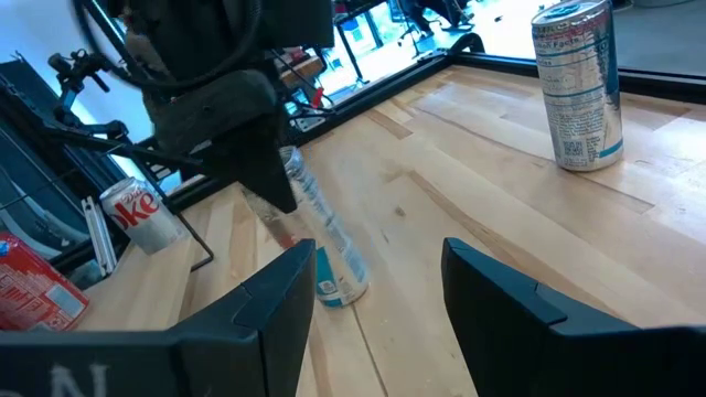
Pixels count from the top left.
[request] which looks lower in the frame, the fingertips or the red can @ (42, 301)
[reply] the red can @ (42, 301)
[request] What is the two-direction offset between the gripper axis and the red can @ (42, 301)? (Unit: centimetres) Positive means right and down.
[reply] [-32.9, 17.0]
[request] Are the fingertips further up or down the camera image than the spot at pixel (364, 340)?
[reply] up
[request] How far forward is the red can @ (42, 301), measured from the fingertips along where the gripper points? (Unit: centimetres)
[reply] 20.6
